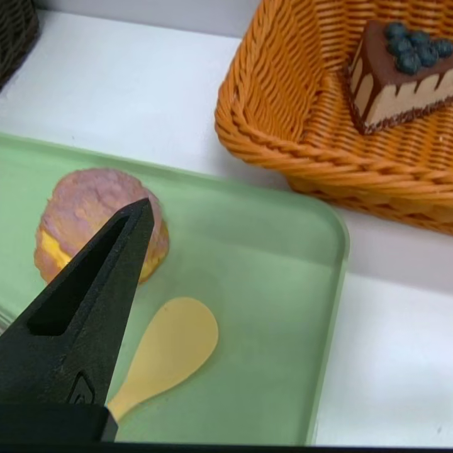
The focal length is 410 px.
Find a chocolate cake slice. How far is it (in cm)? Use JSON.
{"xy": [415, 73], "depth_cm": 26.3}
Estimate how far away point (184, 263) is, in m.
0.267
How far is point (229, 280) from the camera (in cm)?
26.1
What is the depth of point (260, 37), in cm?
24.4
